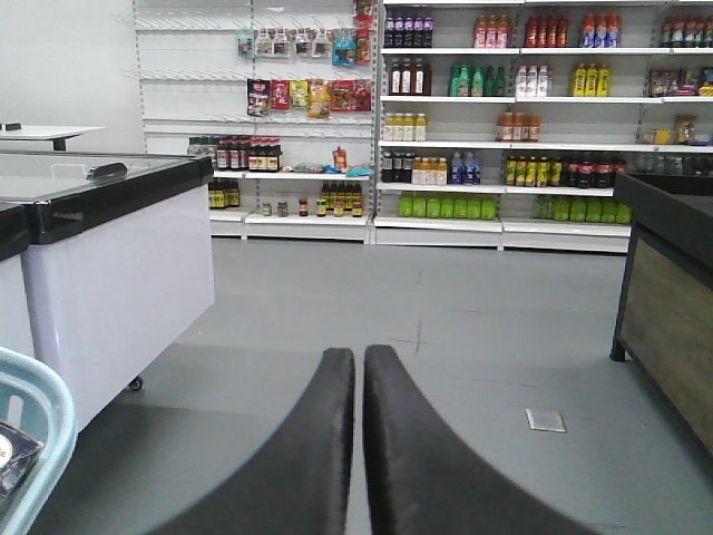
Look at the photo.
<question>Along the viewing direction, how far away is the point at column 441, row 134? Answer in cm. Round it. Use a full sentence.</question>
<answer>Measured from the camera, the point at column 441, row 134 is 391cm away.</answer>
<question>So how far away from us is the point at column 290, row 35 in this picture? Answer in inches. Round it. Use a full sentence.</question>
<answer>The distance between the lens and the point at column 290, row 35 is 153in.</answer>
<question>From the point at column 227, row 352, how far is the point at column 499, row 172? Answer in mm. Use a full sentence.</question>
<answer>The distance separating the point at column 227, row 352 and the point at column 499, row 172 is roughly 2479mm.</answer>
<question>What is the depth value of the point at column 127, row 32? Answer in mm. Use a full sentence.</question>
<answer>The range from the camera to the point at column 127, row 32 is 4023mm.</answer>
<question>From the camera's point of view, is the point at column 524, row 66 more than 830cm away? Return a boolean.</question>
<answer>False</answer>
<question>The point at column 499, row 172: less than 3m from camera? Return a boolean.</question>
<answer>False</answer>
